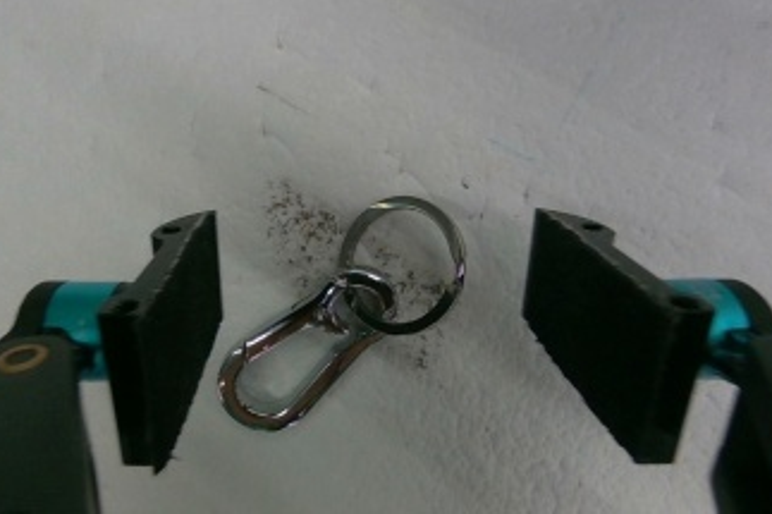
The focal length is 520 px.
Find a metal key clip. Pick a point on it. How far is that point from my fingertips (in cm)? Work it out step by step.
Where the fingertips would meet: at (360, 257), depth ≈ 11.2 cm
Metal key clip: at (350, 309), depth ≈ 12.1 cm
Ahead = object depth − fingertip depth = 12.1 − 11.2 = 0.9 cm
Right of the fingertips ≈ -0.2 cm
Down from the fingertips ≈ 1.3 cm
Total distance = √(ahead² + right² + down²) = √(0.9² + (-0.2)² + 1.3²) = 1.6 cm
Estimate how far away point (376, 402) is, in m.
0.124
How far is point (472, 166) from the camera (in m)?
0.117
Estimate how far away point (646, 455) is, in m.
0.067
